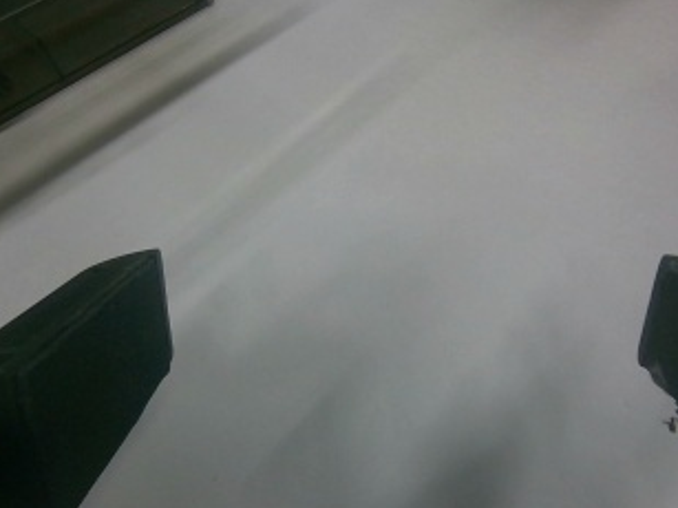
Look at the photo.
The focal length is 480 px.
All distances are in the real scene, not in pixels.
The distance of the spot at (462, 442) from the spot at (45, 135) is about 0.190 meters.
From the spot at (447, 230) to the spot at (564, 153) it is 0.059 meters.
The direct distance between the spot at (283, 146) and the spot at (56, 310) works out to 0.127 meters.
The depth of the spot at (564, 153) is 0.176 meters.
From the lens, the spot at (175, 246) is about 0.163 meters away.
In camera coordinates, the spot at (283, 146) has a depth of 0.184 meters.
